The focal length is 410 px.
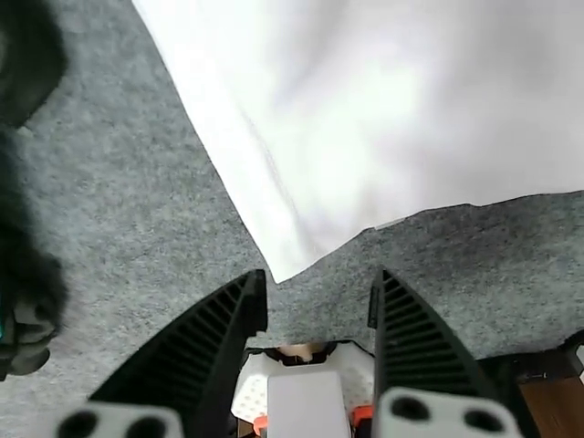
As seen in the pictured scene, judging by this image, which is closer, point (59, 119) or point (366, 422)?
point (59, 119)

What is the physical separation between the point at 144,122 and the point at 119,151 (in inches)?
0.69

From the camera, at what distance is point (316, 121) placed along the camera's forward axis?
15.8cm

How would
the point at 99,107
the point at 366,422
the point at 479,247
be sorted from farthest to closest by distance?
the point at 366,422
the point at 479,247
the point at 99,107

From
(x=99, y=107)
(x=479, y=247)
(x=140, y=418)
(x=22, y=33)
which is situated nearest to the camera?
(x=140, y=418)

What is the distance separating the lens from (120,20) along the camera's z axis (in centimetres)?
13.2

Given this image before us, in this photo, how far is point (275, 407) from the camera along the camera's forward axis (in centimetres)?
22.2

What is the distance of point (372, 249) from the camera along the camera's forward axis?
20.5 centimetres

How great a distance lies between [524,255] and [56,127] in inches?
8.69

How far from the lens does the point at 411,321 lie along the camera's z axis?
102 millimetres

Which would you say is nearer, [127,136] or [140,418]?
[140,418]

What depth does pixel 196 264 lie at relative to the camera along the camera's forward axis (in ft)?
0.680

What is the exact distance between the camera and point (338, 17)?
0.134 meters

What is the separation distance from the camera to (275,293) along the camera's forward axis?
0.735 feet

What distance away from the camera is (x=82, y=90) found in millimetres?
147

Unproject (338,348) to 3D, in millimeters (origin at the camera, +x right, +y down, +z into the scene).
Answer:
(34, 82, 255)

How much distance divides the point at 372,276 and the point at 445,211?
52 mm

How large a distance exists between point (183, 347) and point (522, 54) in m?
0.144

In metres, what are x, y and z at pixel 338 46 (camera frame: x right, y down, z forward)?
(0.019, -0.056, 0.140)

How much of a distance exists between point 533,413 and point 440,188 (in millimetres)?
207

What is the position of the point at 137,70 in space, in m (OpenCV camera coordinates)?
(-0.050, -0.049, 0.143)

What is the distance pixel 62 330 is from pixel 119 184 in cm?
12.6

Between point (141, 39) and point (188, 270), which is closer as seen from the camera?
point (141, 39)
